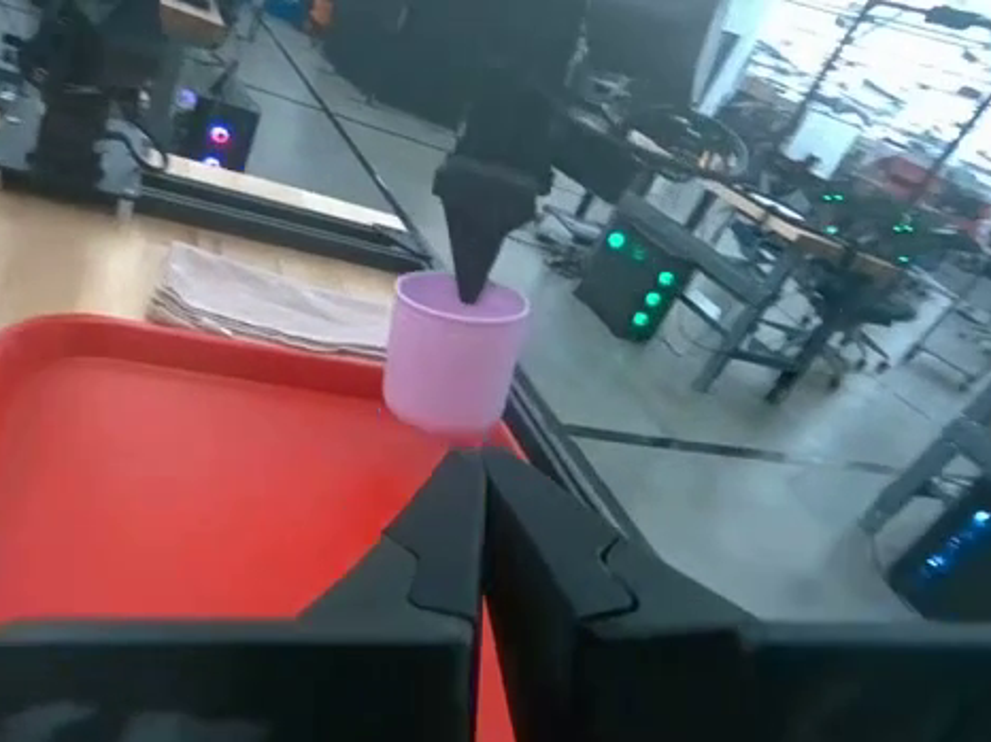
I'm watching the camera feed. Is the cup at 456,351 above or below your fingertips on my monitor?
Above.
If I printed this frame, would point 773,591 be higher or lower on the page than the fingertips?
Lower.
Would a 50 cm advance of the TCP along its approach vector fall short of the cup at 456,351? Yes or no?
No.
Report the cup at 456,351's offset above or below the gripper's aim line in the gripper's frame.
7.7 cm down.
